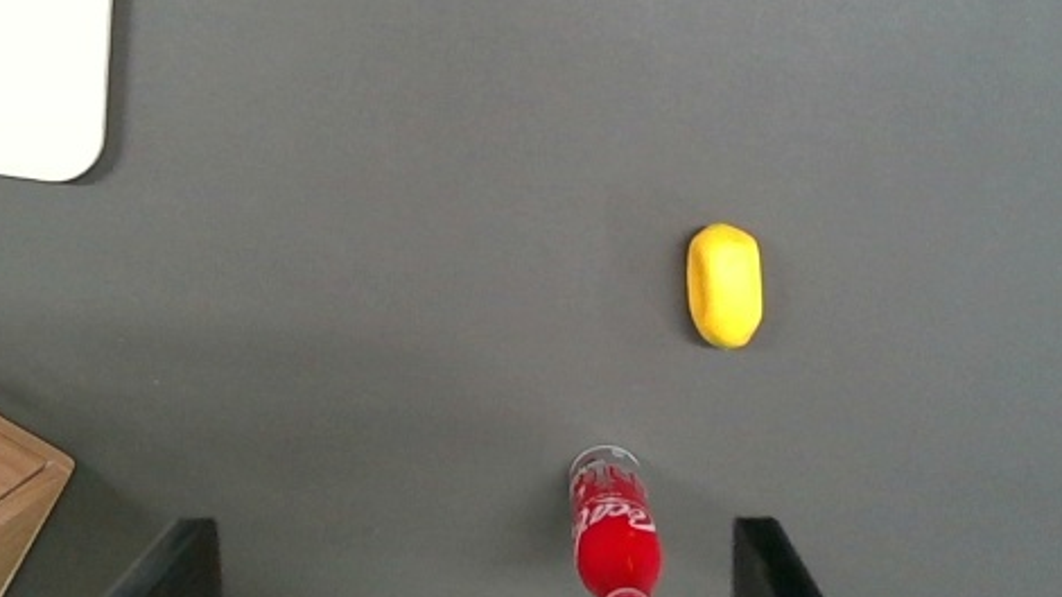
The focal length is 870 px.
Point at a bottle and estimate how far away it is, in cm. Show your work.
Pixel: (617, 546)
Endpoints: (574, 554), (658, 549)
Size in pixels = √((658 - 574)² + (554 - 549)²) = 84 px
Real size ≈ 4.8 cm
Distance = focal length × real size / size in pixels = 870 × 4.8 / 84 = 49.7 cm
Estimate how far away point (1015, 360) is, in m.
0.61
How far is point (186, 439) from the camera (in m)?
0.62
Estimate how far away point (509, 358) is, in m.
0.61
